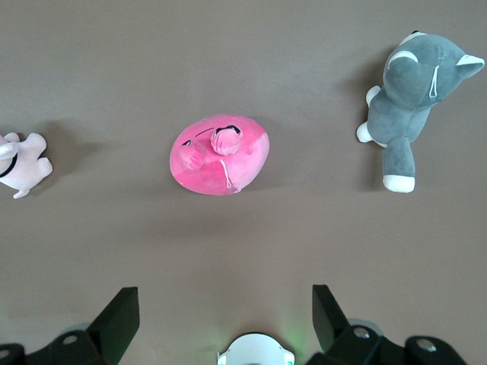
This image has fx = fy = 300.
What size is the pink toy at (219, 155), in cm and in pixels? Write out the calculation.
Physical size ≈ 17.2 cm
Endpoints: (170, 155), (266, 155)
Size in the image = 266 - 170 = 96 px
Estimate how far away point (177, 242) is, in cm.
68.0
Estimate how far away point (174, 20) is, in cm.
58.2
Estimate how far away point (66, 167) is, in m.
0.653
